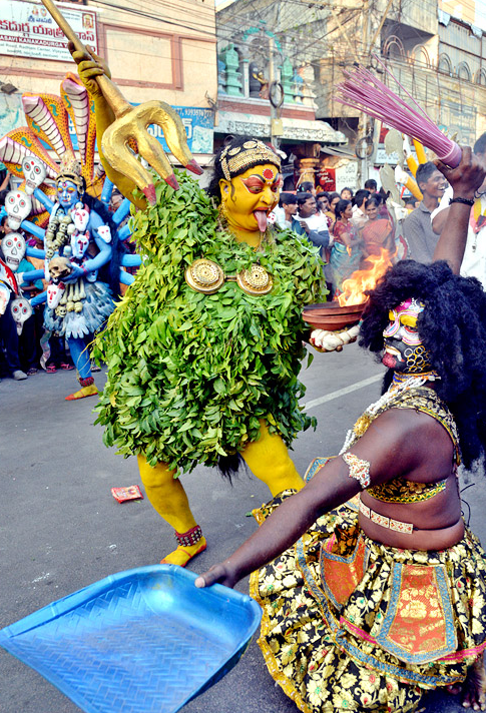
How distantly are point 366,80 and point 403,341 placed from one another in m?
1.00

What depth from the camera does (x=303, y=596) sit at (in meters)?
2.25

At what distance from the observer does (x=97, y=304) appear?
6.64 m

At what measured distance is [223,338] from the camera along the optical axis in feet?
8.92

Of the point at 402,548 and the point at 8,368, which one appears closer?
the point at 402,548

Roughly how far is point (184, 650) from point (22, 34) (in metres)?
14.7

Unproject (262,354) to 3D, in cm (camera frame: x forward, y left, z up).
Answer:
(282, -9, 1)

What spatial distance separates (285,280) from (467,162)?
0.91 metres

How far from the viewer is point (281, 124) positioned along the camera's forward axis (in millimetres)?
18507

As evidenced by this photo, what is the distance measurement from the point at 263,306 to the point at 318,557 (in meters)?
1.07

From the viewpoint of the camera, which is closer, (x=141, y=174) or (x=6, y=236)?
(x=141, y=174)

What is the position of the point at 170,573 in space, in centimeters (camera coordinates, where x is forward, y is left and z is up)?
(189, 21, -65)

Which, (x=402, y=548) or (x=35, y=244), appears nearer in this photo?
(x=402, y=548)

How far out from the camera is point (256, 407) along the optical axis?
2898 mm

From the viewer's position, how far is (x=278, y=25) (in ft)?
80.5

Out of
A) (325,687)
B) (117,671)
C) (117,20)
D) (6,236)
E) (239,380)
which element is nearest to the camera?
(117,671)

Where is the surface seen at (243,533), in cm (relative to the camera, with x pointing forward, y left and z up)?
(369, 0, -103)

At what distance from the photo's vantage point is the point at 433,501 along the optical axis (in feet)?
6.79

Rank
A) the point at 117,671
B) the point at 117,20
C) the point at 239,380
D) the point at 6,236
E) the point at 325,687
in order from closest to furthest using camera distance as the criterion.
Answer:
the point at 117,671, the point at 325,687, the point at 239,380, the point at 6,236, the point at 117,20

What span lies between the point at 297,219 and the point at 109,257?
3.62m

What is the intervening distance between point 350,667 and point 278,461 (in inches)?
40.2

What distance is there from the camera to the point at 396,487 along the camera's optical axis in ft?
6.76

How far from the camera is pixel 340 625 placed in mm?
2130
